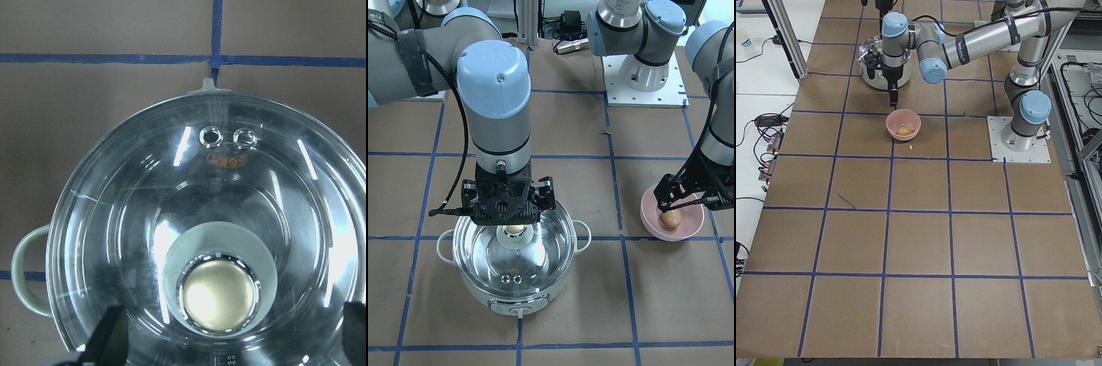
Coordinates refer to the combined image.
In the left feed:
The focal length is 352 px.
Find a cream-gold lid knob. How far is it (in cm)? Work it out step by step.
Position in the image: (219, 296)
Edges: (193, 269), (243, 320)
Apparent span = √((243 - 193)² + (320 - 269)²) = 71 px
Real span ≈ 3.7 cm
Depth = focal length · real span / apparent span = 352 · 3.7 / 71 = 18.3 cm
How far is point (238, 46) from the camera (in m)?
0.369
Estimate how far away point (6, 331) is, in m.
0.387
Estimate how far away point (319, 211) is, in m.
0.260
